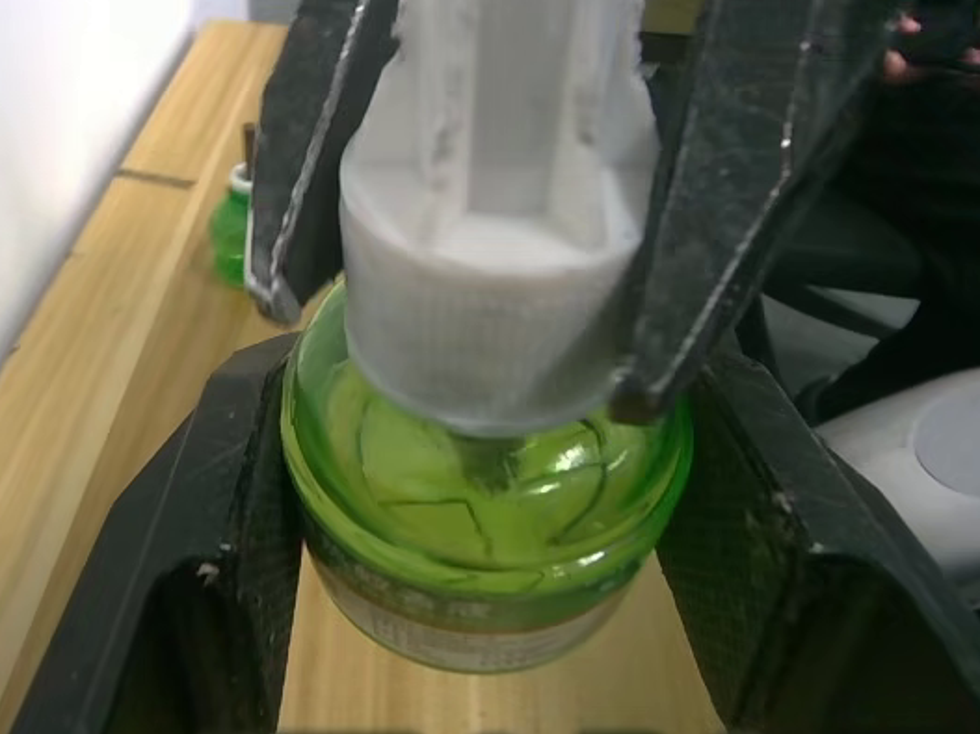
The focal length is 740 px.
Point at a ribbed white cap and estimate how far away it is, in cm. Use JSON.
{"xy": [510, 132], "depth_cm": 5.3}
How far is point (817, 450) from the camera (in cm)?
6.5
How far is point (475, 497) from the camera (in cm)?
6.3
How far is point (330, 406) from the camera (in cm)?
6.8
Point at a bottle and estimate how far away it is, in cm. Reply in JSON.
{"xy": [486, 487], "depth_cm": 6.3}
